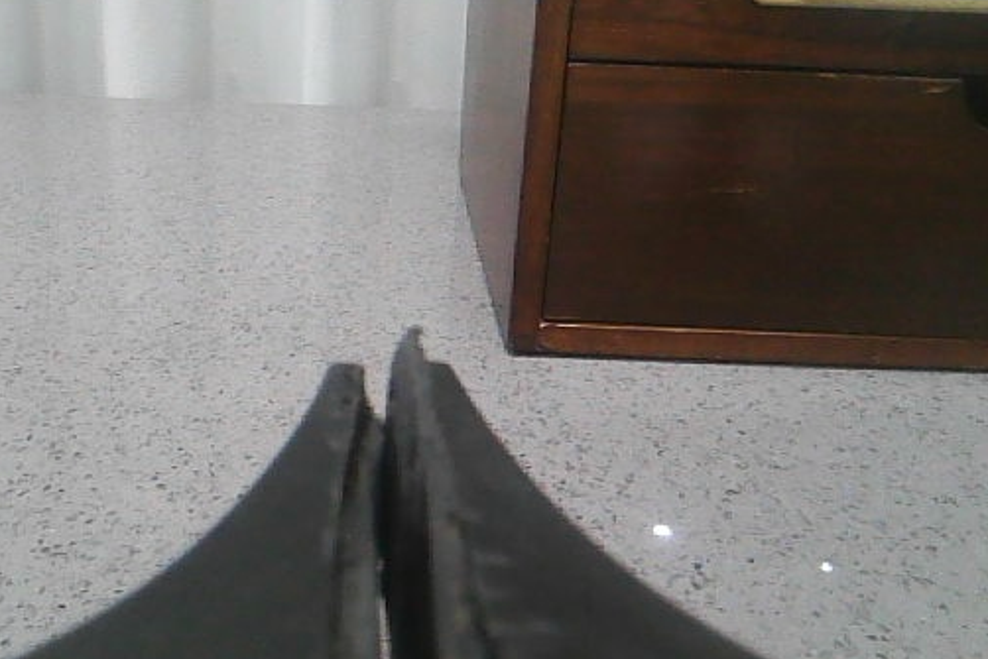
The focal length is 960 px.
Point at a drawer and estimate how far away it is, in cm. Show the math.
Location: (731, 197)
Edges: (781, 330), (793, 73)
Size in pixels = sqrt((793 - 781)**2 + (330 - 73)**2) = 257 px
Real size ~ 10.0 cm
Distance = focal length * real size / size in pixels = 960 * 10.0 / 257 = 37.4 cm
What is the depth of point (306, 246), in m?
0.49
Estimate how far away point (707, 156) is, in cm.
35.1
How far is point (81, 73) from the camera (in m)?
0.79
